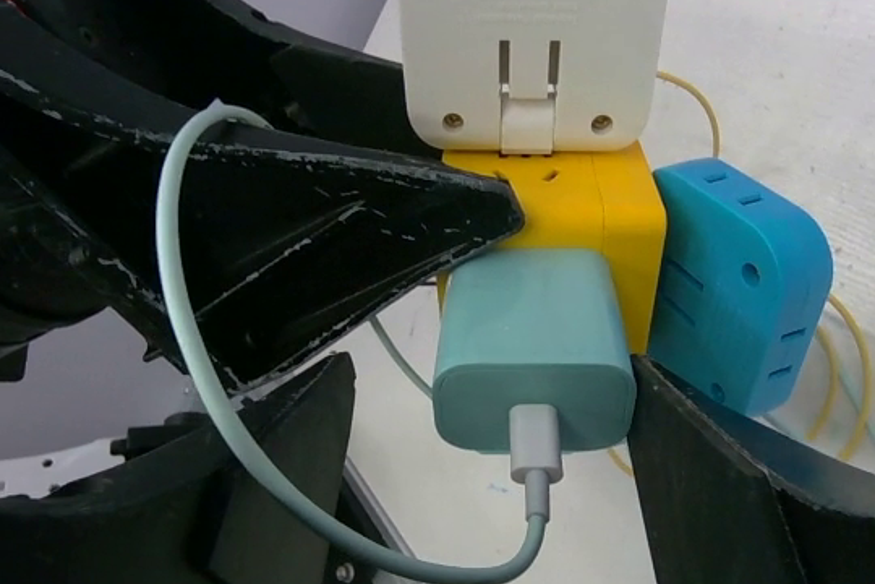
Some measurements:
What's the straight-line gap from fingertip to the teal charger near (532, 325)?
1: 20 mm
2: 70 mm
3: 31 mm
4: 46 mm
1: 20 mm
Within 40 mm, is the end effector aimed at the blue block near (747, 260)?
1: No
2: Yes
1: No
In the direction the gripper is pointing, how far off is the white adapter?
1: 129 mm
2: 66 mm
2: 66 mm
Teleop check — nudging the hand 8 mm forward, would it still be short of the blue block near (747, 260)?
1: Yes
2: No
1: Yes
